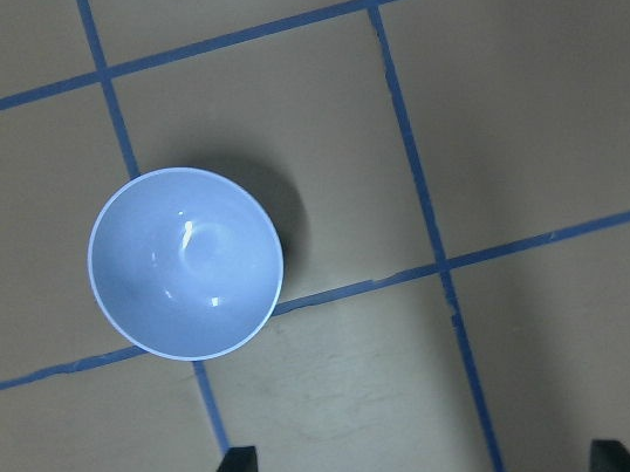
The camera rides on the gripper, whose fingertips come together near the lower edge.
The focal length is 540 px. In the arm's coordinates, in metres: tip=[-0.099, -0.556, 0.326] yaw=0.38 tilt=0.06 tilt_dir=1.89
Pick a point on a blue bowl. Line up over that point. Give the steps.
Blue bowl: at (185, 259)
Spot straight below the gripper: (393, 304)
Offset right in the image ≈ -0.183 m
Offset up in the image ≈ 0.046 m
Image right, in the arm's axes = (cos(yaw), sin(yaw)) = (cos(0.38), sin(0.38)) = (0.929, 0.371)
Image up, in the arm's axes = (-sin(yaw), cos(yaw)) = (-0.371, 0.929)
Move = offset right * image right + offset up * image up = -0.183 * (0.929, 0.371) + 0.046 * (-0.371, 0.929) = (-0.187, -0.025) m
Goal = tip + move = (-0.099, -0.556) + (-0.187, -0.025) = (-0.286, -0.581) m
Length of the move = sqrt((-0.187)^2 + (-0.025)^2) = 0.189 m
Lined up before moving (within 0.02 m)? 0.189 >= 0.02, so no
